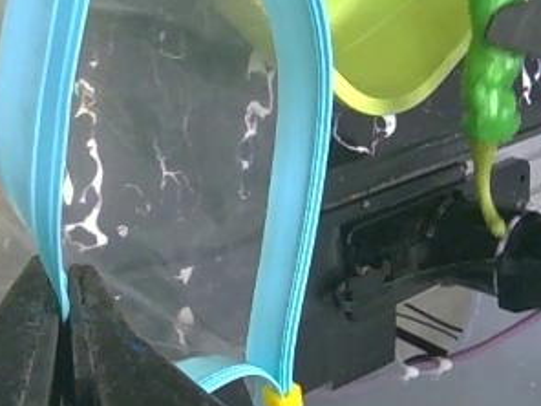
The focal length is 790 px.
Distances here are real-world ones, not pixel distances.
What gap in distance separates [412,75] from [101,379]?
37.9 centimetres

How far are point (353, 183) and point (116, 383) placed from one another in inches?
18.52

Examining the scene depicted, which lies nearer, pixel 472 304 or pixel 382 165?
pixel 382 165

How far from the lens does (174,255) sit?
0.455 meters

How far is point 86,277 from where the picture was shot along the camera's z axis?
12.9cm

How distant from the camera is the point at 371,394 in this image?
0.607m

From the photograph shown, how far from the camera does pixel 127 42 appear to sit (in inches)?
15.90

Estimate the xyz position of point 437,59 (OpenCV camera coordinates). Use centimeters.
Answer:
(8.6, -7.6, 45.0)

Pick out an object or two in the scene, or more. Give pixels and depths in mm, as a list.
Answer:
- light-blue zipper (53, 11): 103 mm

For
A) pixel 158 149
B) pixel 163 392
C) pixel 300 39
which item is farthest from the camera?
pixel 158 149

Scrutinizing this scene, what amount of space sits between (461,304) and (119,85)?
1.170ft

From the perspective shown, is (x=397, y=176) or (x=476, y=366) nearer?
(x=397, y=176)

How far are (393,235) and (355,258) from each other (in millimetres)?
35

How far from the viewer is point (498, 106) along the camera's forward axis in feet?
1.273

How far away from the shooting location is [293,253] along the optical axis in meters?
0.213

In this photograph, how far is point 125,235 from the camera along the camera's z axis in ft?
1.403

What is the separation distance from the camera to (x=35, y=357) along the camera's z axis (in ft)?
0.306

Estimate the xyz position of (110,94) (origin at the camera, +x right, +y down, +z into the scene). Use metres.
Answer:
(-0.082, -0.056, 0.403)
